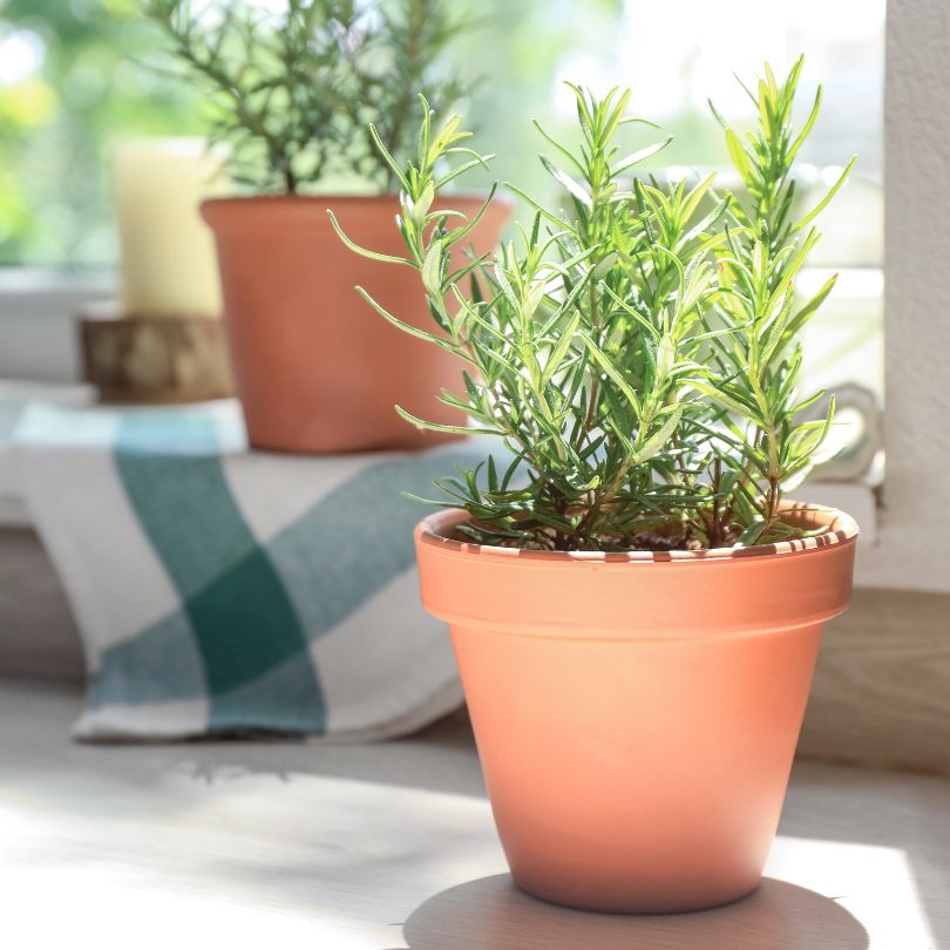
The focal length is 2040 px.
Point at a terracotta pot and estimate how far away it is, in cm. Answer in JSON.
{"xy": [637, 703], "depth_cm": 61.4}
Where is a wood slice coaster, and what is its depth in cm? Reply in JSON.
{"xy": [154, 357], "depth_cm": 103.8}
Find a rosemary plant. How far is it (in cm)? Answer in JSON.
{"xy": [623, 338], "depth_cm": 63.7}
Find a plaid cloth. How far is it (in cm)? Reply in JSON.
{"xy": [233, 575], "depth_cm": 84.1}
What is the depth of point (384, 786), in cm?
77.0
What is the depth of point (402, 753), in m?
0.809
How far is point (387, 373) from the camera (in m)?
0.829
